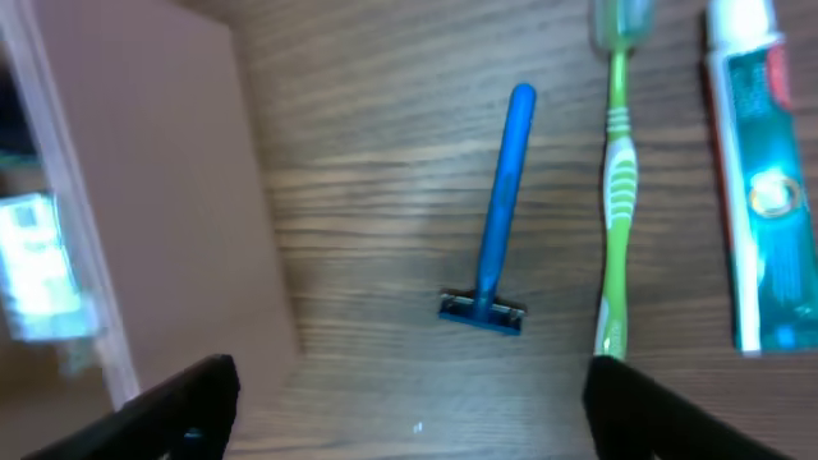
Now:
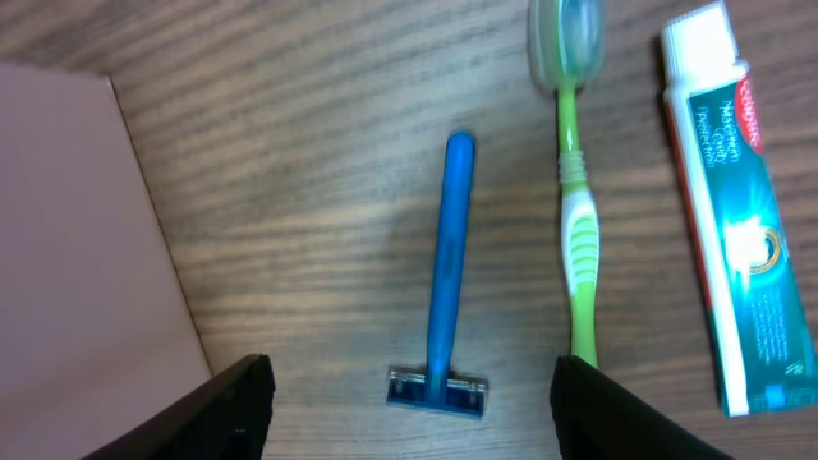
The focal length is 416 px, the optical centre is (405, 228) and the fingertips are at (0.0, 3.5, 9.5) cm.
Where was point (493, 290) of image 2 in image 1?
[539, 227]
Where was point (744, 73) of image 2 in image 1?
[776, 41]
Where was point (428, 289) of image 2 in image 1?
[483, 223]
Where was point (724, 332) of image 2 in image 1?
[743, 276]
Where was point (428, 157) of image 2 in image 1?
[493, 107]
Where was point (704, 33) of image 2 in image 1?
[745, 6]
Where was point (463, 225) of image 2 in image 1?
[519, 165]
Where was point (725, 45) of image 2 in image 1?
[761, 14]
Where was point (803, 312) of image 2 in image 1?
[816, 258]
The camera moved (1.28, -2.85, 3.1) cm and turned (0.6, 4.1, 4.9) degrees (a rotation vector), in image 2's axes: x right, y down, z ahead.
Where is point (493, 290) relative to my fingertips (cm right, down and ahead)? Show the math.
In image 1: (539, 227)
Lens distortion: small
Without the rotation = (539, 227) rotated by (-0.6, -4.1, -4.9) degrees = (506, 221)
Disparity in y = 221 − 290 = -69 px
Pixels from centre = 221 − 228 = -7 px
Depth = (focal length × move down − pixels from centre × move ahead) ÷ disparity = (416 × (-2.85) − (-7) × 3.1) ÷ (-69) = (-1185.6 − (-21.7)) ÷ (-69) = -1163.9 ÷ (-69) = 16.9 cm
Right of the camera = (x − centre x) × depth ÷ focal length = (493 − 405) × 16.9 ÷ 416 = 3.6 cm
Down from the camera = (y − centre y) × depth ÷ focal length = (290 − 228) × 16.9 ÷ 416 = 2.5 cm
From the fingertips = (right, down, depth) − fingertips = (3.6, 2.5, 16.9) − (0.0, 3.5, 9.5) = (3.6, -1.0, 7.4) cm
Would the fingertips close on that exact spot? no
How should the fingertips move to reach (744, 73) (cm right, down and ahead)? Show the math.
In image 1: (776, 41)
Lens distortion: small
Without the rotation = (776, 41) rotated by (-0.6, -4.1, -4.9) degrees = (708, 29)
Disparity in y = 29 − 73 = -44 px
Pixels from centre = 29 − 228 = -199 px
Depth = (focal length × move down − pixels from centre × move ahead) ÷ disparity = (416 × (-2.85) − (-199) × 3.1) ÷ (-44) = (-1185.6 − (-616.9)) ÷ (-44) = -568.7 ÷ (-44) = 12.9 cm
Right of the camera = (x − centre x) × depth ÷ focal length = (744 − 405) × 12.9 ÷ 416 = 10.5 cm
Down from the camera = (y − centre y) × depth ÷ focal length = (73 − 228) × 12.9 ÷ 416 = -4.8 cm
From the fingertips = (right, down, depth) − fingertips = (10.5, -4.8, 12.9) − (0.0, 3.5, 9.5) = (10.5, -8.3, 3.4) cm
Would the fingertips close on that exact spot? no
